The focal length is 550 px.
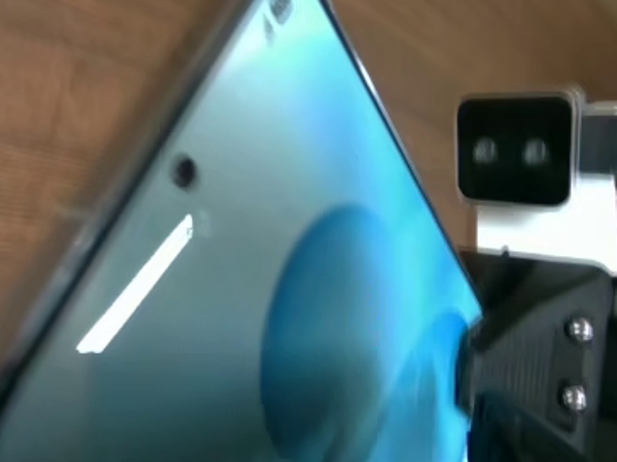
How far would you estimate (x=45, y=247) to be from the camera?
27.7 cm

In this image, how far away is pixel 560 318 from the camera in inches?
6.63

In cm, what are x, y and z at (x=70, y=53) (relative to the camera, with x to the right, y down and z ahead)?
(-11.8, -8.8, 27.5)

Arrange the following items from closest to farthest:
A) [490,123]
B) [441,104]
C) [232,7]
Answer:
[490,123], [232,7], [441,104]

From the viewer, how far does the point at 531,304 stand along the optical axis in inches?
6.64

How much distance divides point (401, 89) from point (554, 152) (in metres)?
0.257

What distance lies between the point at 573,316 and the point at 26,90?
25.4 centimetres

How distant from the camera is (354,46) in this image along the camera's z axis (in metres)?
0.395

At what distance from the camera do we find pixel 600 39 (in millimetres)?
652

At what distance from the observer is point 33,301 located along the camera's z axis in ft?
0.904

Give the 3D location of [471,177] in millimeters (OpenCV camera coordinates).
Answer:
(63, -21, 210)

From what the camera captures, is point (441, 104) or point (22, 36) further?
point (441, 104)

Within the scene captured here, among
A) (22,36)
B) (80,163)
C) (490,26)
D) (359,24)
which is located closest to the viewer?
(22,36)

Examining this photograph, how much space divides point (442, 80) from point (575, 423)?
13.83 inches

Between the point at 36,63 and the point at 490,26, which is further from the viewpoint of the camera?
the point at 490,26

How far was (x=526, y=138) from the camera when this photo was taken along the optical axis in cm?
19.5

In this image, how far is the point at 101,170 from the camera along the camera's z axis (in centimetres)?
29.0

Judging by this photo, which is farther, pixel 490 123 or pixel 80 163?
pixel 80 163

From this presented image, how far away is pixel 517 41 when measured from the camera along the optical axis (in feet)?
1.749

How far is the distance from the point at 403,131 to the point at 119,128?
0.753ft

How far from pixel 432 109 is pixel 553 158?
0.280 metres

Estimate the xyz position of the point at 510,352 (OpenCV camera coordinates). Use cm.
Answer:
(6.0, 3.6, 16.3)

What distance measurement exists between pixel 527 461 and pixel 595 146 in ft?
0.492
